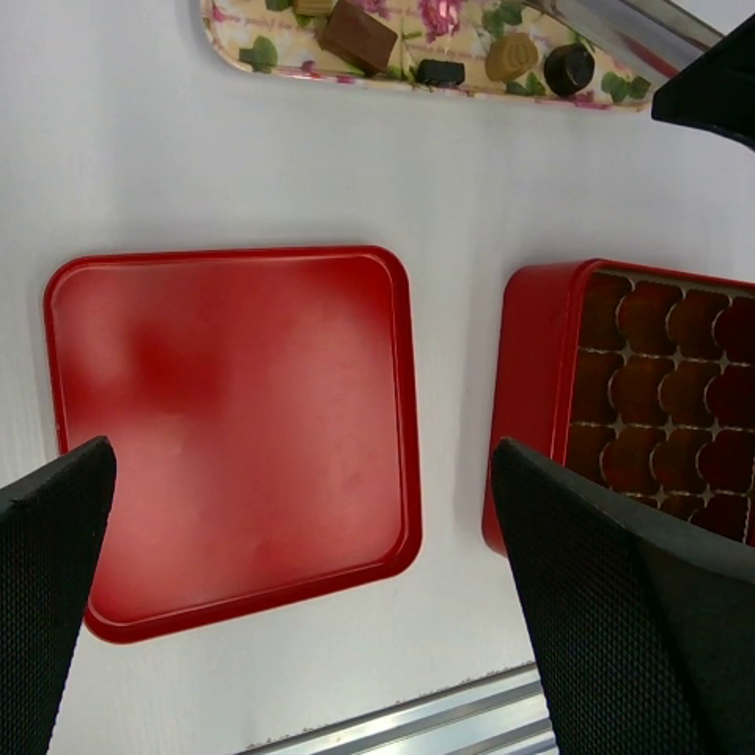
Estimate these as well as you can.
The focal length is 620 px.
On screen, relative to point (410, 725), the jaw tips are higher.
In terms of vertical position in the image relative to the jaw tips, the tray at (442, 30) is further up.
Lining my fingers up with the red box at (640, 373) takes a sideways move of 195mm right.
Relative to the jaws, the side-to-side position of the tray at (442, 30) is 76mm right.
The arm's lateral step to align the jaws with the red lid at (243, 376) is 33mm left.
